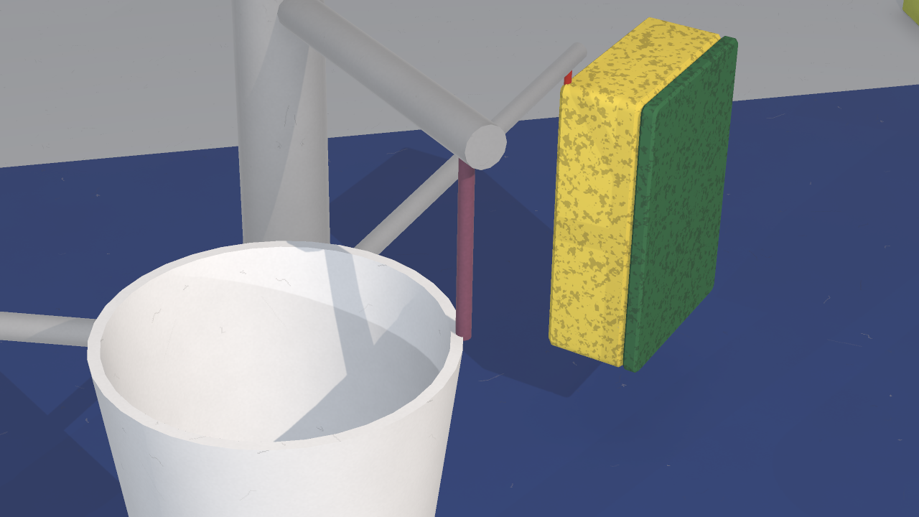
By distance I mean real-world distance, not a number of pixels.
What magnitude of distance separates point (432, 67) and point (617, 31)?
0.295m

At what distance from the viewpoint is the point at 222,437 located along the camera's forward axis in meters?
0.505

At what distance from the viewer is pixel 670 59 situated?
27.77 inches

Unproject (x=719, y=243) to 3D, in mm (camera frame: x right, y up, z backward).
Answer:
(121, 7, -887)

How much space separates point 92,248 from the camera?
0.874 metres

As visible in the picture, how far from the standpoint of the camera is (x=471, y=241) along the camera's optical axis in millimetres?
441

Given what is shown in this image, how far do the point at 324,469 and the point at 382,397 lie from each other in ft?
0.248

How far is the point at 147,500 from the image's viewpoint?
0.441 meters

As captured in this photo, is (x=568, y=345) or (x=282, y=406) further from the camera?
(x=568, y=345)

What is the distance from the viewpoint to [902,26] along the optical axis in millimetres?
2787

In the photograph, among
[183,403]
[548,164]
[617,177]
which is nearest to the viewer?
[183,403]

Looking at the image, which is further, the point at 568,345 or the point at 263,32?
the point at 568,345

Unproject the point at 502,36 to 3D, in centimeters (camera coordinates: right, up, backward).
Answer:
(6.2, 31.8, -273.6)

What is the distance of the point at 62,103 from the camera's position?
2.537 m

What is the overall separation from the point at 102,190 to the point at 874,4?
2.119m

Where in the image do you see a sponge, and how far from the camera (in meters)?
[640, 190], 0.688 meters

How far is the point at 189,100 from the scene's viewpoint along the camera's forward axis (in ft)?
8.365

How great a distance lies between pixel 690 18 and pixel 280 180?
2.342 metres
